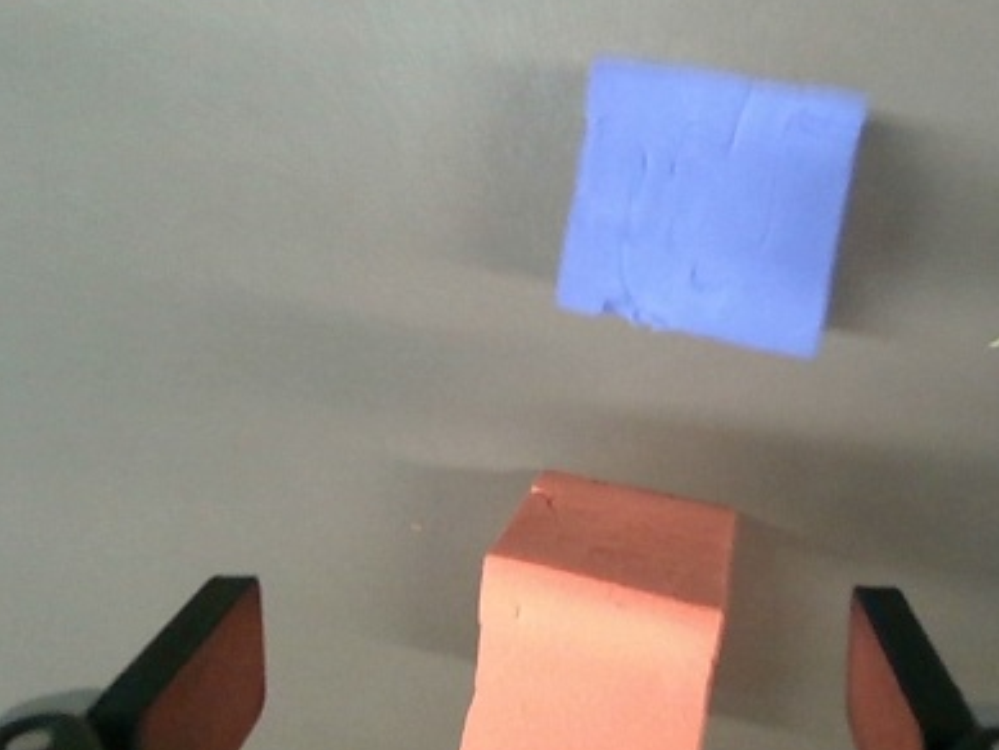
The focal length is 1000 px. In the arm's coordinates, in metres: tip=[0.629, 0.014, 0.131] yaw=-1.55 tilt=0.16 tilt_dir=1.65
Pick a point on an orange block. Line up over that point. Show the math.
Orange block: at (607, 576)
Going straight down, the gripper lands at: (655, 431)
Gap right in the image ~ -0.005 m
Gap up in the image ~ -0.022 m
Image right, in the arm's axes = (cos(yaw), sin(yaw)) = (cos(-1.55), sin(-1.55)) = (0.021, -1.000)
Image up, in the arm's axes = (-sin(yaw), cos(yaw)) = (1.000, 0.021)
Move = gap right * image right + gap up * image up = -0.005 * (0.021, -1.000) + (-0.022) * (1.000, 0.021) = (-0.022, 0.005) m
Target = tip + move = (0.629, 0.014) + (-0.022, 0.005) = (0.607, 0.019) m
Distance to move = sqrt((-0.022)**2 + 0.005**2) = 0.023 m
Lined up to begin with (within 0.02 m)? 0.023 >= 0.02, so no
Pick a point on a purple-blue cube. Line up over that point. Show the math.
Purple-blue cube: at (704, 222)
Going straight down, the gripper lands at: (655, 431)
Gap right in the image ~ 0.020 m
Gap up in the image ~ 0.065 m
Image right, in the arm's axes = (cos(yaw), sin(yaw)) = (cos(-1.55), sin(-1.55)) = (0.021, -1.000)
Image up, in the arm's axes = (-sin(yaw), cos(yaw)) = (1.000, 0.021)
Move = gap right * image right + gap up * image up = 0.020 * (0.021, -1.000) + 0.065 * (1.000, 0.021) = (0.065, -0.019) m
Target = tip + move = (0.629, 0.014) + (0.065, -0.019) = (0.694, -0.005) m
Distance to move = sqrt(0.065**2 + (-0.019)**2) = 0.068 m
Lined up to begin with (within 0.02 m)? 0.068 >= 0.02, so no
